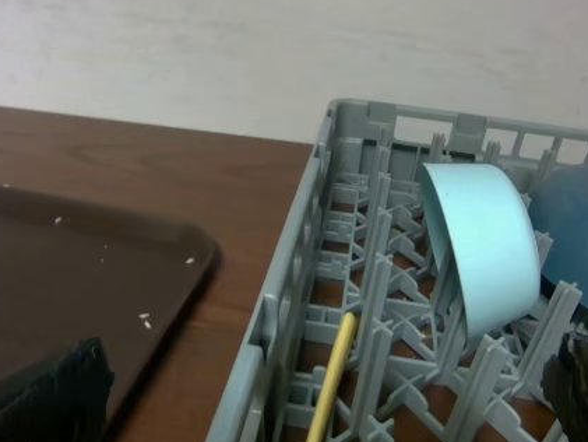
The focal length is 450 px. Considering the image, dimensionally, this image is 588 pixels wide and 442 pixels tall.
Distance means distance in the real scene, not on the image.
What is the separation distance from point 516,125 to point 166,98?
0.434 meters

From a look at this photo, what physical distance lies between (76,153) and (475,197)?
470 mm

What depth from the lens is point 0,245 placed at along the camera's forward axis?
390mm

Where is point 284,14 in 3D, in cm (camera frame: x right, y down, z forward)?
(-1.1, -24.6, 53.5)

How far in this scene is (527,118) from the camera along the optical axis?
556 millimetres

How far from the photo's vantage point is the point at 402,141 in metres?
0.488

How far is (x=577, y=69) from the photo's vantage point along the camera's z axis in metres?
0.518

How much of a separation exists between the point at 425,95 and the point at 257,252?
0.312 m

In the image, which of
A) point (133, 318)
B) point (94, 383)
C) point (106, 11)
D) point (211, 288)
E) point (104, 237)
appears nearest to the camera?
point (94, 383)

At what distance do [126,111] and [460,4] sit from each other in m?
0.450

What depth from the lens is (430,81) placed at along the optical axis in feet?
1.806

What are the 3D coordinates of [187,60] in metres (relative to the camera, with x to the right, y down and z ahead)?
(-0.134, -0.204, 0.581)

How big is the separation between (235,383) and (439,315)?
198 millimetres

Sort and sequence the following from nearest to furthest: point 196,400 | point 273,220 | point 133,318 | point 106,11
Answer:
point 196,400 < point 133,318 < point 273,220 < point 106,11

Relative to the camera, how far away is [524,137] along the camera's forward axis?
46.4cm

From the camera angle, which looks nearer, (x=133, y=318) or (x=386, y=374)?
(x=386, y=374)

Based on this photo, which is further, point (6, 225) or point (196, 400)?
point (6, 225)

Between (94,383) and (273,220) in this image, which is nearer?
(94,383)

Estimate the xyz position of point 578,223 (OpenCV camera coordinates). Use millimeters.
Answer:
(198, 2, 301)

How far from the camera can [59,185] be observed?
483 millimetres

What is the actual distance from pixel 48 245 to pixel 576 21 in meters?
0.597

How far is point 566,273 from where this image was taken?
0.976 feet

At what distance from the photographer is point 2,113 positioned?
0.632 meters
